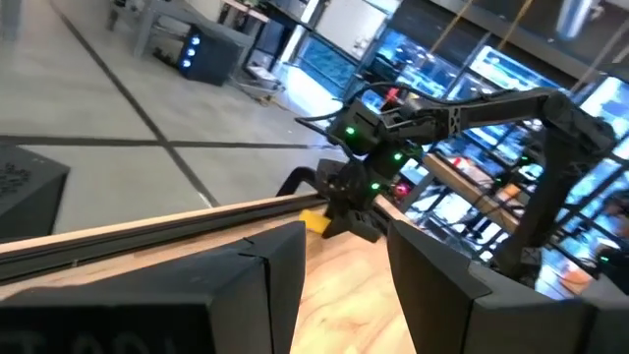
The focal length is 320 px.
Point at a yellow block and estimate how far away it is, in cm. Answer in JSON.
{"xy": [315, 220], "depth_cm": 57.6}
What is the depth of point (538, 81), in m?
3.893
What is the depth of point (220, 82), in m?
3.451
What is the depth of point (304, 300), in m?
0.428
